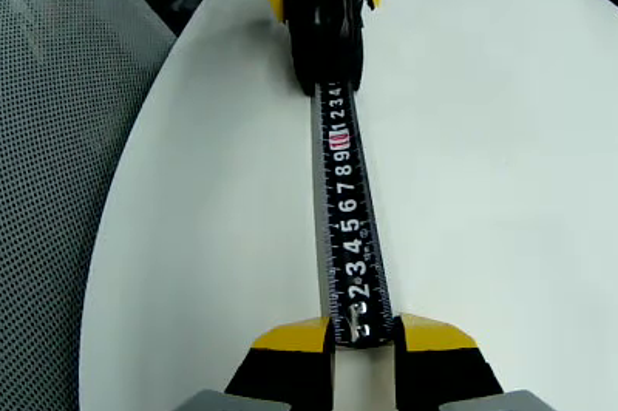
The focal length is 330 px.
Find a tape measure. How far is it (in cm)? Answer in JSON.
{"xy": [353, 257], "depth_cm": 13.4}
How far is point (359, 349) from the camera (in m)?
0.12
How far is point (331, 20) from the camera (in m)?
0.17
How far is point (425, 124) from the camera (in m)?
0.19
